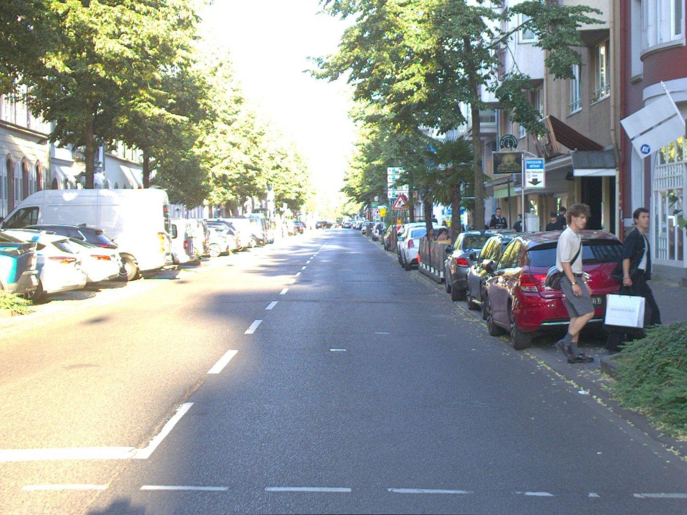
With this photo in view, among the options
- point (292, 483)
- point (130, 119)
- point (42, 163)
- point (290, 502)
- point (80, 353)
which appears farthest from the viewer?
point (42, 163)

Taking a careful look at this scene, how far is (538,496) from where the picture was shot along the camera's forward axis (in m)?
8.69

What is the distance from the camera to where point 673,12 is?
31.8 metres

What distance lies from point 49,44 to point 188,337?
925 centimetres

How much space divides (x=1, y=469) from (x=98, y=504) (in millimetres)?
1521

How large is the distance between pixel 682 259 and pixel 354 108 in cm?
4099

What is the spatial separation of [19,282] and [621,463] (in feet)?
64.1

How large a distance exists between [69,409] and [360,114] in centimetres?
6154

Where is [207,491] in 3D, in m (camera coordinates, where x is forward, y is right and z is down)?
(8.53, -0.79, 1.34)

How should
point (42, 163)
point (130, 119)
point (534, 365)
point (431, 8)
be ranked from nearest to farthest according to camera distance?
point (534, 365) → point (431, 8) → point (130, 119) → point (42, 163)

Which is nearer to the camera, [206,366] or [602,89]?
[206,366]

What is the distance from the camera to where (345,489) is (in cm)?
873

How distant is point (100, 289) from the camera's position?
35691mm

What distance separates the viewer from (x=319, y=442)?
10.5 metres

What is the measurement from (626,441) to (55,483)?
435 centimetres

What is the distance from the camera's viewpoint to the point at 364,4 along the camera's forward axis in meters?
35.7

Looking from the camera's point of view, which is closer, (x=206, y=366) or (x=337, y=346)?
(x=206, y=366)

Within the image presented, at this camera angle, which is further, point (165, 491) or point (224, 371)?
point (224, 371)

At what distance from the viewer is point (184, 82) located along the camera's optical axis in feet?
157

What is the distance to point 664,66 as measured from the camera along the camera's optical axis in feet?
104

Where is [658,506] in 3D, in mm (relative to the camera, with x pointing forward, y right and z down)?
(8325, 1783, 1402)

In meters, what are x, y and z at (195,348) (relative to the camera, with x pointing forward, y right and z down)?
(18.80, -1.89, 1.15)

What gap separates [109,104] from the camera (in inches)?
1760
